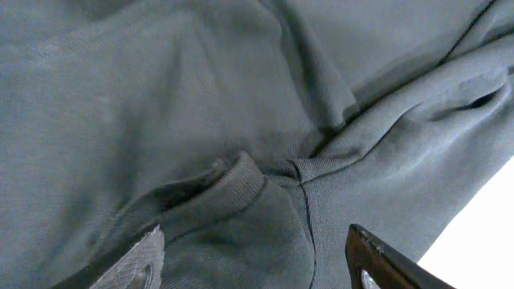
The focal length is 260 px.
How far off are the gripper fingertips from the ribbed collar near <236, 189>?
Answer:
~0.039 metres
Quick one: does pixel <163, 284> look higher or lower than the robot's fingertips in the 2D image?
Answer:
lower
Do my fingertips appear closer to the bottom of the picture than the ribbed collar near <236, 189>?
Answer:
yes
